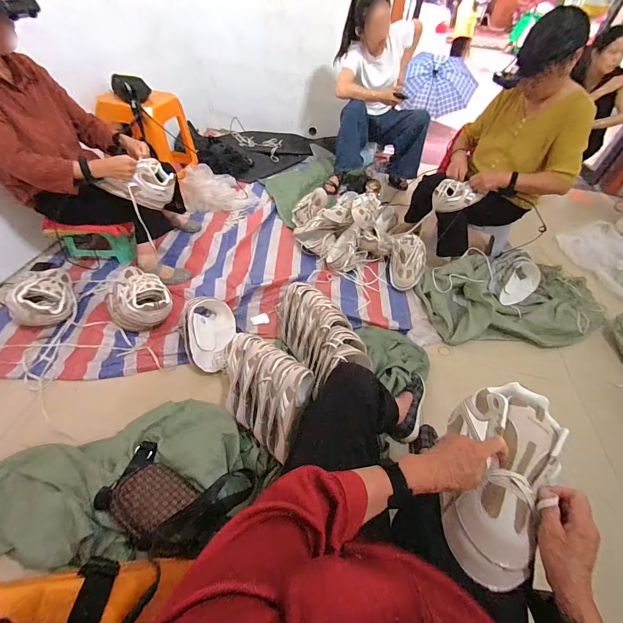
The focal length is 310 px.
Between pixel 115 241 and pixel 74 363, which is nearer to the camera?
pixel 74 363

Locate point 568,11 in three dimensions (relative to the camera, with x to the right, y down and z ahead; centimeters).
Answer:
(85.8, -100.2, 102.0)

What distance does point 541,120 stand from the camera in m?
1.223

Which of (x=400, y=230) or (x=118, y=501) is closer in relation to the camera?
(x=118, y=501)

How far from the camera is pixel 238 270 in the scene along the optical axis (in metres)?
1.441

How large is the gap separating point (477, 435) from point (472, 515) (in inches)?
4.80

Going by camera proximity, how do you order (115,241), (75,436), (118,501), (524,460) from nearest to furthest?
(524,460)
(118,501)
(75,436)
(115,241)

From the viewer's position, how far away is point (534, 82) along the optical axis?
3.965 ft

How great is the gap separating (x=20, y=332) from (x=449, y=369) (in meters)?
1.664

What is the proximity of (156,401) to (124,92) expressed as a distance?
162.6cm

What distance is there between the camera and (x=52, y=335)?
3.788 ft

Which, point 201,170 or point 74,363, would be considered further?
point 201,170

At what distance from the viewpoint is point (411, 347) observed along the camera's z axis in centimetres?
115.9

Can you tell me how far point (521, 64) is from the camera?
1.158 meters

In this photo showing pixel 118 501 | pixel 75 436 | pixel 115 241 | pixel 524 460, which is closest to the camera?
pixel 524 460

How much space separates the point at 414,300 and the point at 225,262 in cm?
91.3

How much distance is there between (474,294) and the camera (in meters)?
1.419

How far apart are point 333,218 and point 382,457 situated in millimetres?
1072

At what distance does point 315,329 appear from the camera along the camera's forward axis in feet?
3.529

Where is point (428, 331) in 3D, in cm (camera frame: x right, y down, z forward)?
(47.9, 8.2, 124.6)

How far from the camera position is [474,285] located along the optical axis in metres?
1.419

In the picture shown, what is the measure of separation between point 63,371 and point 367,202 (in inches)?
56.48

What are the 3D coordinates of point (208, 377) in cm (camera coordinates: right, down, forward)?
(-36.9, 23.6, 109.5)
